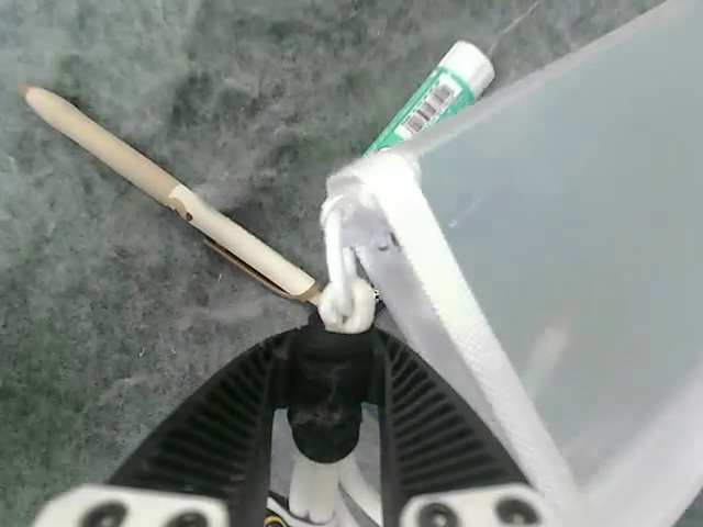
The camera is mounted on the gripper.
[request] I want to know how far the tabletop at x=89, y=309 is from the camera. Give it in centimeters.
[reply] about 20 centimeters
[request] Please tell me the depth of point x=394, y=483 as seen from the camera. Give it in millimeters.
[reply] about 83 millimeters
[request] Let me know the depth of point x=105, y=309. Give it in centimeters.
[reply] about 20 centimeters
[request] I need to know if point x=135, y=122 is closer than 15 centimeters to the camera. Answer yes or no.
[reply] no
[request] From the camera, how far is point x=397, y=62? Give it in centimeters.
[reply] about 20 centimeters
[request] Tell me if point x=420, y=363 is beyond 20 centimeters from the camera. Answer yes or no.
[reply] no
